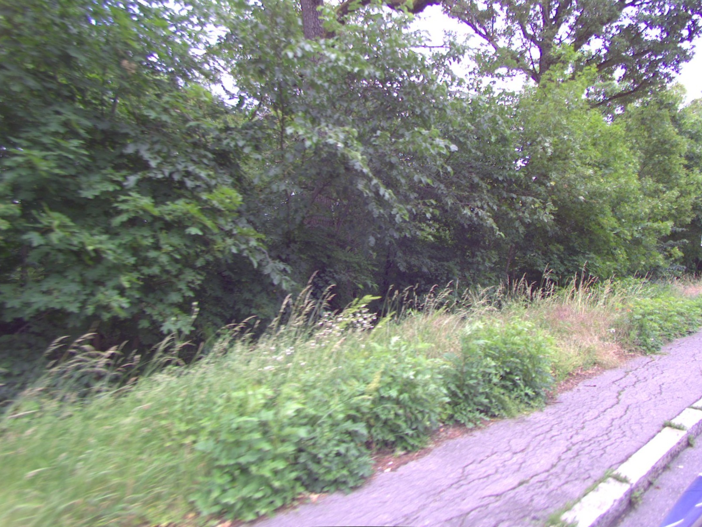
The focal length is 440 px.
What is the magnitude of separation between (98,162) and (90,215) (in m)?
0.60

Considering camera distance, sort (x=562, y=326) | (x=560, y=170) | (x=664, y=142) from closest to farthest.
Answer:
(x=562, y=326) < (x=560, y=170) < (x=664, y=142)

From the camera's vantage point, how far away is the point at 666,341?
7.50 meters

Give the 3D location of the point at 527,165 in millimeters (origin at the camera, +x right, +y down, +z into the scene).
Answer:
(4254, -2266, 10362)

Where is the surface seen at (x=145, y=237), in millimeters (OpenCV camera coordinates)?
(-2272, -282, 4895)

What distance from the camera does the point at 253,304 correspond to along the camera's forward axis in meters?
6.29

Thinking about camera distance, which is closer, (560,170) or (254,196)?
(254,196)

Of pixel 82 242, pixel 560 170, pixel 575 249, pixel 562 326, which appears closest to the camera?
pixel 82 242

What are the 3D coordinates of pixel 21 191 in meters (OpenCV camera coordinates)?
(-3.44, -0.73, 4.66)

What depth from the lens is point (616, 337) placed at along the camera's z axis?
697 cm

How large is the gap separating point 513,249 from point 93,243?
12.1 m

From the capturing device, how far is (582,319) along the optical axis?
7071mm

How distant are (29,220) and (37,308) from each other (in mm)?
806

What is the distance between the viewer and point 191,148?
6088mm

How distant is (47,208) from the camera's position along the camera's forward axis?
4113 mm

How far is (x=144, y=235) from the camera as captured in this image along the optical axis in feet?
15.7

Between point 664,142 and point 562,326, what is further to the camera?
point 664,142

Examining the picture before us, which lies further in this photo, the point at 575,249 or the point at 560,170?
the point at 575,249

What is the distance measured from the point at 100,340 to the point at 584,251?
12.8 m

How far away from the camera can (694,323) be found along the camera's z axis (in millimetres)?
8972

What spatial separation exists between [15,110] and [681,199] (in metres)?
19.9

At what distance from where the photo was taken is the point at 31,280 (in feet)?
14.4

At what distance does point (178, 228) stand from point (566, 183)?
29.2ft
